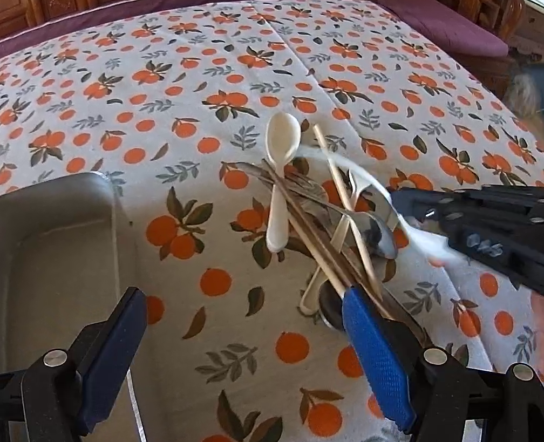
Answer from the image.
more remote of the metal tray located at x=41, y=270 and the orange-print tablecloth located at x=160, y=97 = orange-print tablecloth
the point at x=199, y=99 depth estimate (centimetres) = 34.0
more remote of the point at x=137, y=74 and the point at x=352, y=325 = point at x=137, y=74
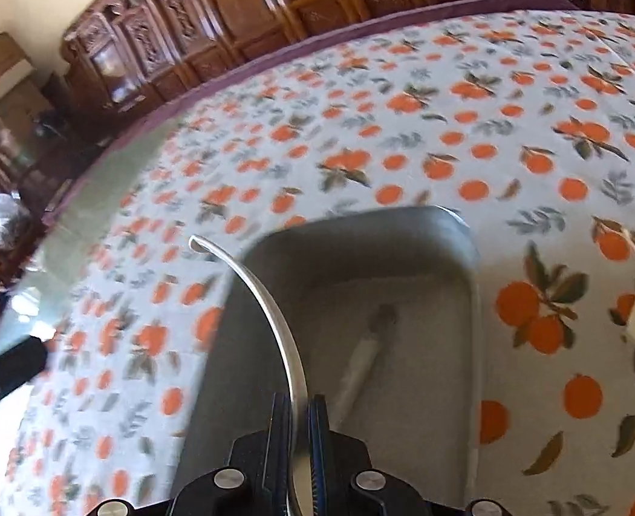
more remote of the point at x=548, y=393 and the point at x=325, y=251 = point at x=325, y=251
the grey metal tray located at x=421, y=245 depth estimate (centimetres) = 18.6
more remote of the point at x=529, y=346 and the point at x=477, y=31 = point at x=477, y=31
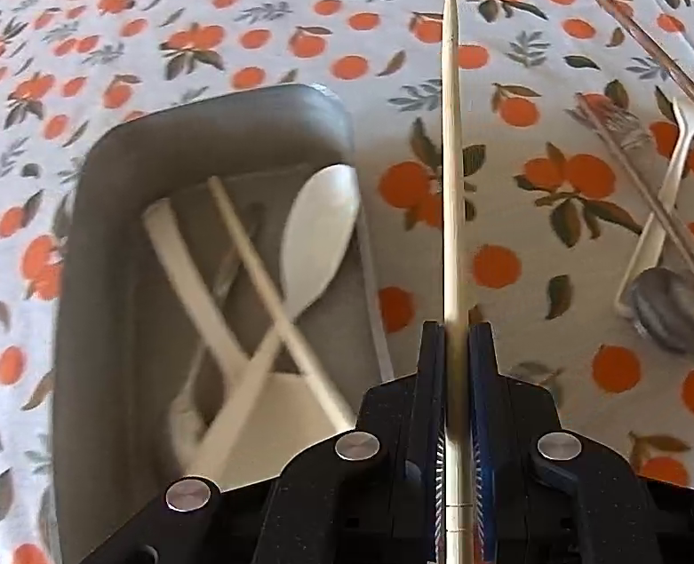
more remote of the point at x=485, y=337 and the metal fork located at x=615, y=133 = metal fork located at x=615, y=133
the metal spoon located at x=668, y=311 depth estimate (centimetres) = 20.1
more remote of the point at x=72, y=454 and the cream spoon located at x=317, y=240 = cream spoon located at x=317, y=240
